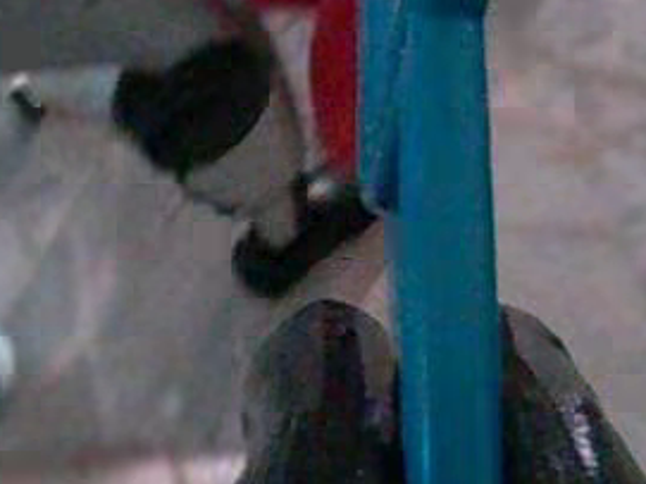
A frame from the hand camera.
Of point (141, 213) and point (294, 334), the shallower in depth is point (294, 334).
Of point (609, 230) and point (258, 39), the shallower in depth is point (258, 39).
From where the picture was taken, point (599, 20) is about 29.2 in away.
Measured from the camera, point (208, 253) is 32.4 in away.
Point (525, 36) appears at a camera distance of 29.9 in.
